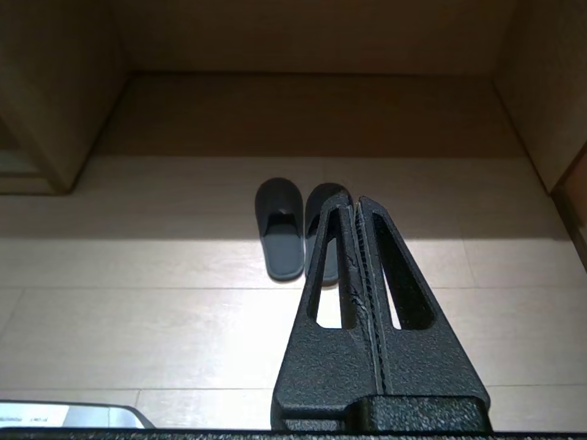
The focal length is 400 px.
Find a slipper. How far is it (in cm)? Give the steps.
Pixel: (279, 196)
Opposite edges: (259, 230), (300, 228)
Apparent size = √((300 − 259)² + (230 − 228)²) = 41 px
Real size ≈ 9.3 cm
Depth = focal length × real size ÷ apparent size = 400 × 9.3 ÷ 41 = 90.7 cm
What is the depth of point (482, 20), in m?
1.160
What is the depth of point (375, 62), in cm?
125.9
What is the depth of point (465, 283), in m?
0.829
